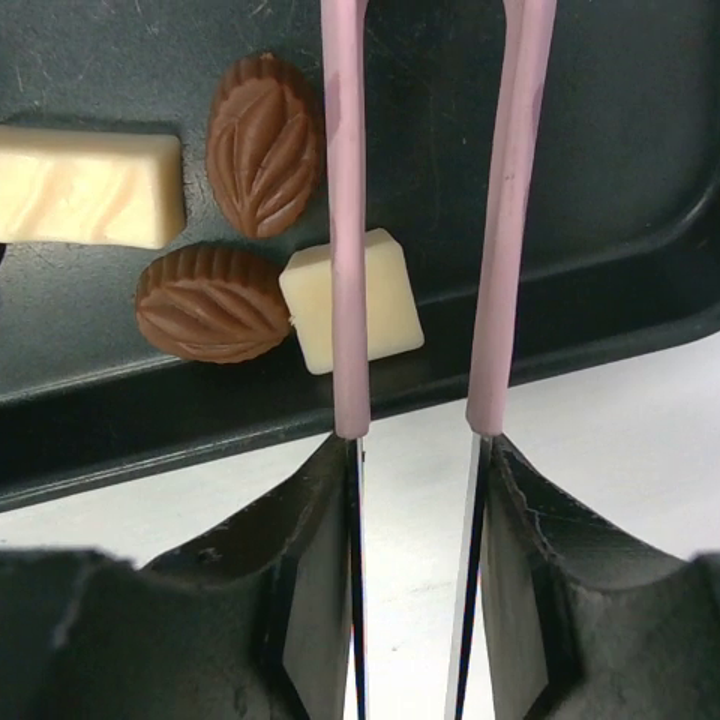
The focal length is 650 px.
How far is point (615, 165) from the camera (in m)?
0.154
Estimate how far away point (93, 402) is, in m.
0.157
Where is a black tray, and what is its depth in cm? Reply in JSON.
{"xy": [704, 104], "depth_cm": 15.0}
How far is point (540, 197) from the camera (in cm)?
15.5
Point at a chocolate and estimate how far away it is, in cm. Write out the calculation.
Location: (266, 123)
Edges: (264, 54), (264, 236)
Span in pixels = 236 - 54 = 182 px
Real span ≈ 3.5 cm
Depth = focal length * real span / span in pixels = 650 * 3.5 / 182 = 12.5 cm
